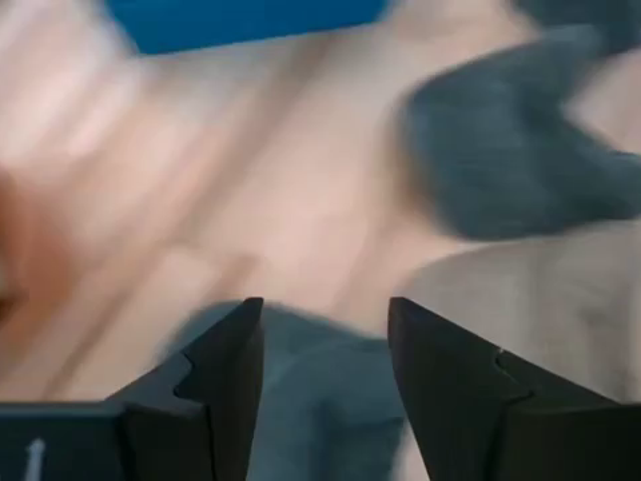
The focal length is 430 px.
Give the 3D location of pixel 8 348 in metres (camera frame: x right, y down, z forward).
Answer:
(-0.226, 0.078, 0.294)

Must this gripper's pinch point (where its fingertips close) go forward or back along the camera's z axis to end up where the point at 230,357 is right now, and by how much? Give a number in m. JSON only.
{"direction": "back", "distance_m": 0.038}

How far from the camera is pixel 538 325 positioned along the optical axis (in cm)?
31.2

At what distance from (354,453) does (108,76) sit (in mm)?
350

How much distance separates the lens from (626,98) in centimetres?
41.8

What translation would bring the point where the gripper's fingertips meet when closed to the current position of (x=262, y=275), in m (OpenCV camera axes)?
(-0.048, 0.007, 0.222)

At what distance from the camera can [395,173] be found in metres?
0.368

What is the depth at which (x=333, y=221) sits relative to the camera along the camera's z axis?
1.149 ft

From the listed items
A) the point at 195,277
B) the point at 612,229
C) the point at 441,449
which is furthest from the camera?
the point at 612,229

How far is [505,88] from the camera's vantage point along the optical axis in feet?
1.165

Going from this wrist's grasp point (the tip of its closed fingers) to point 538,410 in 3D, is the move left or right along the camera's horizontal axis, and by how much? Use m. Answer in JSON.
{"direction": "right", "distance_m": 0.026}

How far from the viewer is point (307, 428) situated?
0.265 meters

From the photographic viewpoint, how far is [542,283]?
12.96 inches

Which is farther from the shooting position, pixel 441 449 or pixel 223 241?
pixel 223 241

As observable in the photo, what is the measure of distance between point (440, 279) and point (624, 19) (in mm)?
271

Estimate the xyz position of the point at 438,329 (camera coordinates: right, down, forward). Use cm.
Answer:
(2.3, 1.7, 8.6)

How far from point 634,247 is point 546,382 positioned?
0.394m

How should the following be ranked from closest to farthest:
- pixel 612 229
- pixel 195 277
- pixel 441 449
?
1. pixel 441 449
2. pixel 195 277
3. pixel 612 229

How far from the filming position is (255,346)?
0.090 metres

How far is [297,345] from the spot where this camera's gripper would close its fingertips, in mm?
189

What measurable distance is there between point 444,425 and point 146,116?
1.126ft

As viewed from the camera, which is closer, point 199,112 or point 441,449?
point 441,449

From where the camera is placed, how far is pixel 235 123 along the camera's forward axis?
35.7cm

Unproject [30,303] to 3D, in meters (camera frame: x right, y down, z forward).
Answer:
(-0.214, 0.047, 0.302)

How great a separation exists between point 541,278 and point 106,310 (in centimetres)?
32.5

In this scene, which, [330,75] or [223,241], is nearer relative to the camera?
[223,241]

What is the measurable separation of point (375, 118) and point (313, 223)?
11.0 cm
